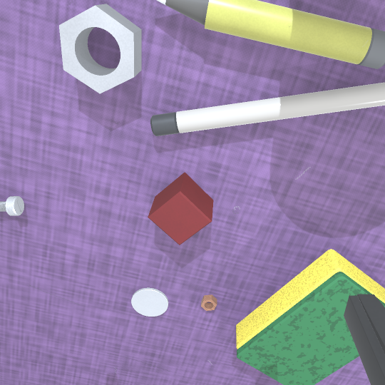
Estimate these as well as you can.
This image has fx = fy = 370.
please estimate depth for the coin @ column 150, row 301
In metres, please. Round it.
0.26 metres.
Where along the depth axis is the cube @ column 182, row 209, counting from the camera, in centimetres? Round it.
19 centimetres.
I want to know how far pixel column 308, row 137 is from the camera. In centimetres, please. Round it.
19 centimetres.
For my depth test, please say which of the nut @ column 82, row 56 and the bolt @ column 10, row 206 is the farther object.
The bolt.
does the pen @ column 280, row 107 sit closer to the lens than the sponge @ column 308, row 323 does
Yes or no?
Yes.
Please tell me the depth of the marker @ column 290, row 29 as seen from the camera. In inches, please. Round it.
6 inches.
